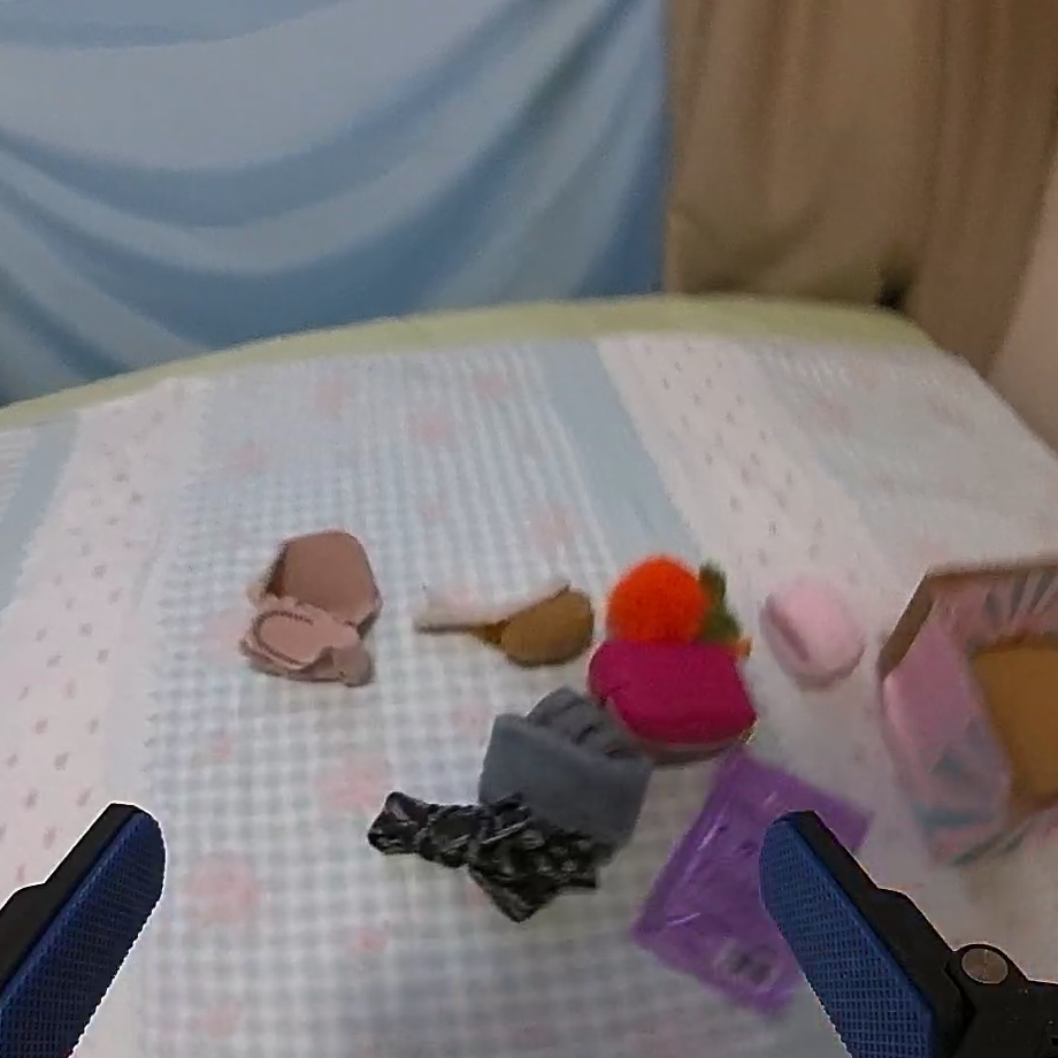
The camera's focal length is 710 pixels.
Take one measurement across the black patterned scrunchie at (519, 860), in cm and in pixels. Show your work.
True size ≈ 12.5 cm
Edge pixels: (389, 794), (576, 889)
Size in pixels = √((576 − 389)² + (889 − 794)²) = 210 px
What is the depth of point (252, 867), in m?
0.427
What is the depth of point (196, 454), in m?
0.742
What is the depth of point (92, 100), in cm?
58.7
